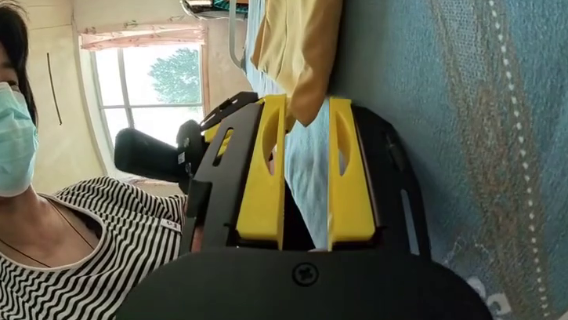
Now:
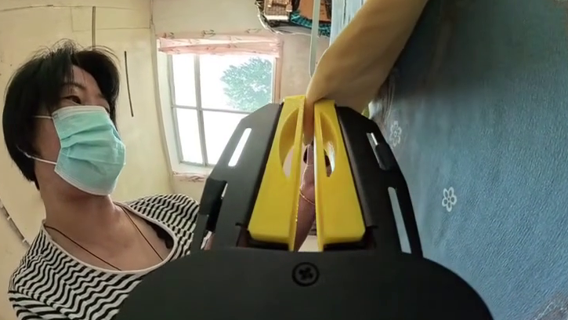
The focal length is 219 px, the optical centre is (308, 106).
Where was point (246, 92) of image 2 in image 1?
[176, 86]
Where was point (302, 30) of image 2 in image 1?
[225, 14]
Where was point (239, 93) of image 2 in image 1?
[169, 87]
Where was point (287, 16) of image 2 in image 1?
[209, 1]
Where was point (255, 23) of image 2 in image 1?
[178, 10]
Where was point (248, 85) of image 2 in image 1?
[178, 77]
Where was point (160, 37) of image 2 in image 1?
[81, 33]
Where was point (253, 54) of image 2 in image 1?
[178, 43]
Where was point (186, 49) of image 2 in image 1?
[109, 44]
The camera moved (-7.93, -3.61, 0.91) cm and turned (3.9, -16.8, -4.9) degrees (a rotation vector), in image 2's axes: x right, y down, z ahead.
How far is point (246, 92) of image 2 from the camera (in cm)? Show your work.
Same point in image 1: (176, 86)
Lens distortion: too large to triangulate
Estimated depth: about 387.8 cm
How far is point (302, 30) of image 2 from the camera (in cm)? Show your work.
Same point in image 1: (225, 14)
Lens distortion: too large to triangulate
Estimated depth: about 290.3 cm
